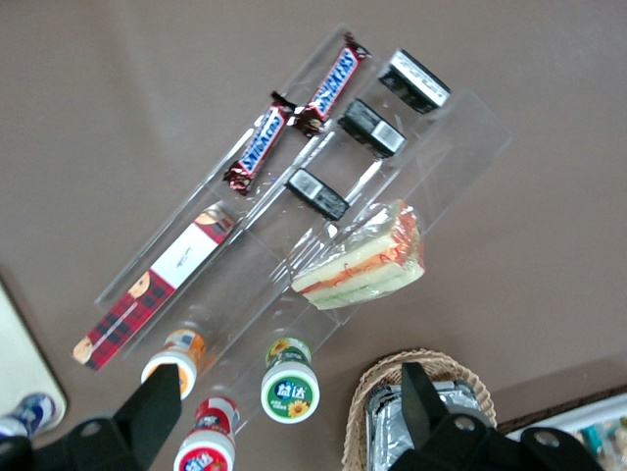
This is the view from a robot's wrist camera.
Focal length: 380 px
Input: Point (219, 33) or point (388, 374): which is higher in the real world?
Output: Point (388, 374) is higher.
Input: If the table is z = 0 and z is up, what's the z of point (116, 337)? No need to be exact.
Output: It's 11 centimetres up.
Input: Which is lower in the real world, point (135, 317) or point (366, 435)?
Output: Point (366, 435) is lower.
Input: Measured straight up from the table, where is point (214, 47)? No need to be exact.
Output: Its height is 0 centimetres.
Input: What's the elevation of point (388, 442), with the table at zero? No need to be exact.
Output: It's 6 centimetres up.
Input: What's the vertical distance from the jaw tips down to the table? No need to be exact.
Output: I'd estimate 41 centimetres.
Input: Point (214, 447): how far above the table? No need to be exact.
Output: Its height is 23 centimetres.
